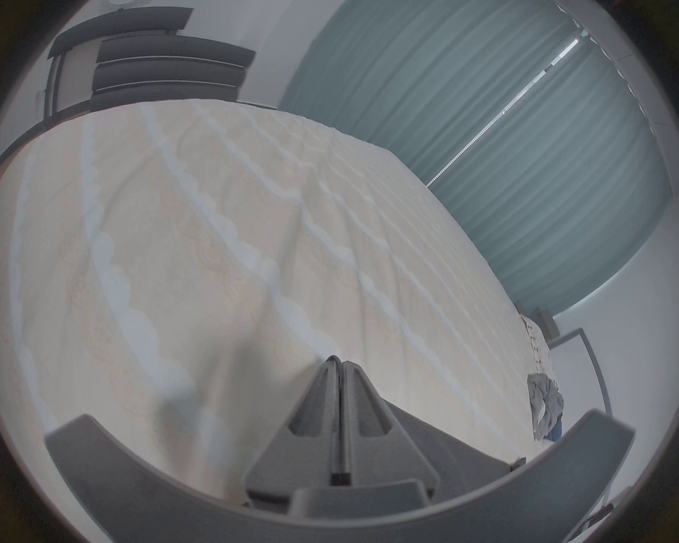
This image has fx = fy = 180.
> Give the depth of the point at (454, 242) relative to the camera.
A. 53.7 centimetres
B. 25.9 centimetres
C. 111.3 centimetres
A
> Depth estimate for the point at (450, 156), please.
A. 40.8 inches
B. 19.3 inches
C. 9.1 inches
A
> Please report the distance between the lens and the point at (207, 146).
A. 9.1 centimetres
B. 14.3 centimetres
B
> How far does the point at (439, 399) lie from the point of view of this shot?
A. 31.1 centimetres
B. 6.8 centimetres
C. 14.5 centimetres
C
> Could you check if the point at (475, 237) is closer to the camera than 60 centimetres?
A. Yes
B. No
B
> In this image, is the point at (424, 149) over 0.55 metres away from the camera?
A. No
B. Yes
B
